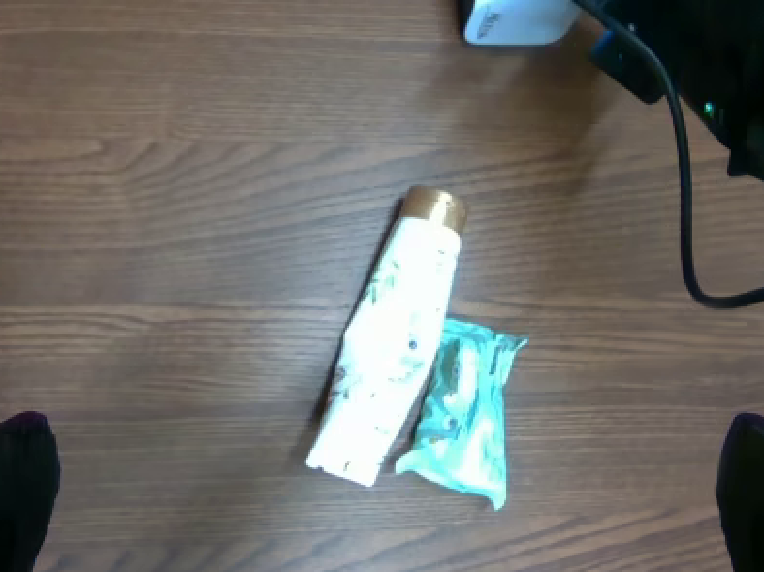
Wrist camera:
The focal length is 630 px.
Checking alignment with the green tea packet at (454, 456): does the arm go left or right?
right
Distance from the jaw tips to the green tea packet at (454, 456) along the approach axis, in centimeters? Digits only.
24.2
